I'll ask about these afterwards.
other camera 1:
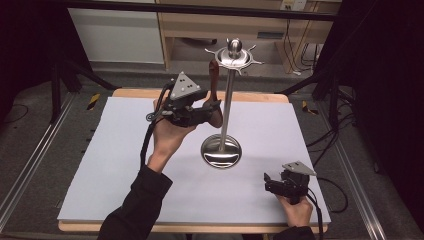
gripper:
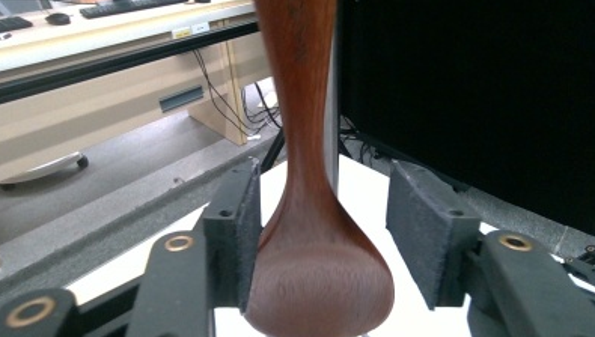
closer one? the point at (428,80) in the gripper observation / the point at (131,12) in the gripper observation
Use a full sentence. Comparing the point at (428,80) in the gripper observation with the point at (131,12) in the gripper observation, the nearer to the camera is the point at (428,80) in the gripper observation.
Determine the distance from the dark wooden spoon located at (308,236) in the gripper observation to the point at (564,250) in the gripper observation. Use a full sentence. The dark wooden spoon located at (308,236) in the gripper observation and the point at (564,250) in the gripper observation are 1.522 meters apart.
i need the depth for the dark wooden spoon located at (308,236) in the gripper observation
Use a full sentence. Looking through the camera, the dark wooden spoon located at (308,236) in the gripper observation is about 0.122 meters away.
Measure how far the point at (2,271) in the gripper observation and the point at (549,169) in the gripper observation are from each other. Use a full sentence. From the point at (2,271) in the gripper observation to the point at (549,169) in the gripper observation it is 1.904 meters.
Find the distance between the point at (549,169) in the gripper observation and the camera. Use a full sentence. The camera is separated from the point at (549,169) in the gripper observation by 0.987 meters.
